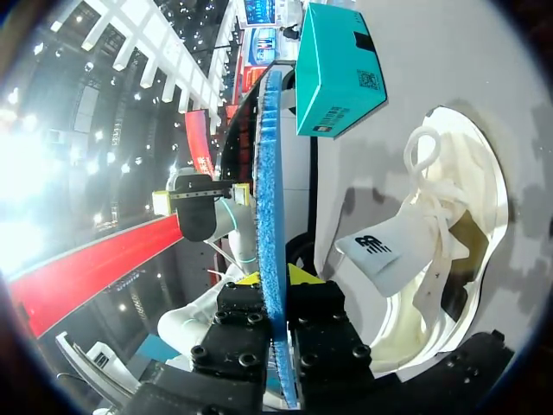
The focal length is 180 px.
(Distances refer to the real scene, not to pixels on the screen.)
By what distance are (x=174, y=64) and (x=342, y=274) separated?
7225 mm

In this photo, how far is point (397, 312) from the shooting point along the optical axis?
0.141 meters

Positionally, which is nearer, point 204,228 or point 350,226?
point 204,228

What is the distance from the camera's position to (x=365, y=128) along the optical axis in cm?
38.7

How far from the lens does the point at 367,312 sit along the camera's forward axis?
33.5 centimetres

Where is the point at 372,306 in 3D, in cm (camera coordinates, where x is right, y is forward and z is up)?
(20.6, 32.0, -24.0)

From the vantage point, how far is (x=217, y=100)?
5.572 metres

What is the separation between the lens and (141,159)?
401.6cm

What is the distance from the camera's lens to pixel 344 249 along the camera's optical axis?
0.378 ft

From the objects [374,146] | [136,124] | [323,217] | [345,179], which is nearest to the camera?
[374,146]

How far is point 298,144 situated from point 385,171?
2.330m

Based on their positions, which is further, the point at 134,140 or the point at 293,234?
the point at 134,140

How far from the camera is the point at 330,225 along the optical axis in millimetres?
697

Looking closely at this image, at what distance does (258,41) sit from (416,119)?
750.0 cm

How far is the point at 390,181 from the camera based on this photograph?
30.3cm

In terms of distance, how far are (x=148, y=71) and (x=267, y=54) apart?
4.120 meters

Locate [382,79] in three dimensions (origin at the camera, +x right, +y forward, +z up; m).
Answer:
(0.204, 0.269, 0.239)

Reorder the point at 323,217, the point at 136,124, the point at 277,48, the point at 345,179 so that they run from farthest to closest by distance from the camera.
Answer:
the point at 277,48
the point at 136,124
the point at 323,217
the point at 345,179

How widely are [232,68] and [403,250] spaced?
7.497 m

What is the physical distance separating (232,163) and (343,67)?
2460 millimetres

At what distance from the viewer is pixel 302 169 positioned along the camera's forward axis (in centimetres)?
256.1

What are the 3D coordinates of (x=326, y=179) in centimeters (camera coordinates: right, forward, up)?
(19.3, 76.1, 8.3)

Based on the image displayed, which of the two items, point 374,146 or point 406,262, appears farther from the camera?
point 374,146
